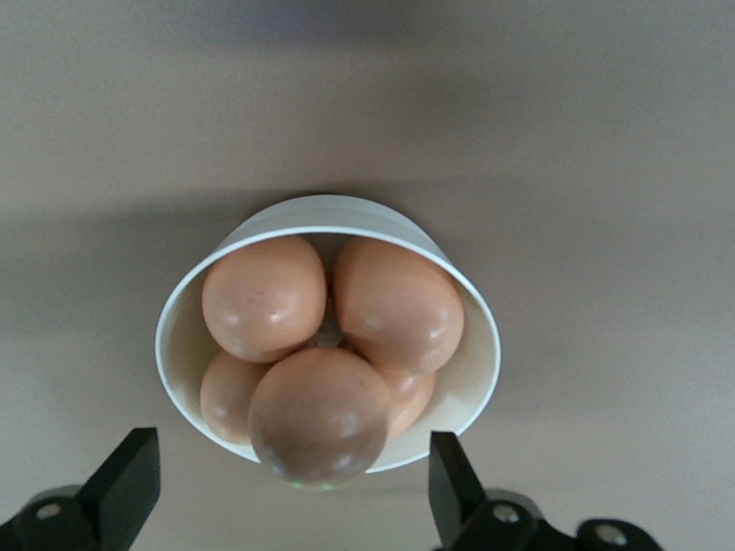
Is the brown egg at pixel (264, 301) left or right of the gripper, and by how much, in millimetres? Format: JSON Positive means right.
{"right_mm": -10}

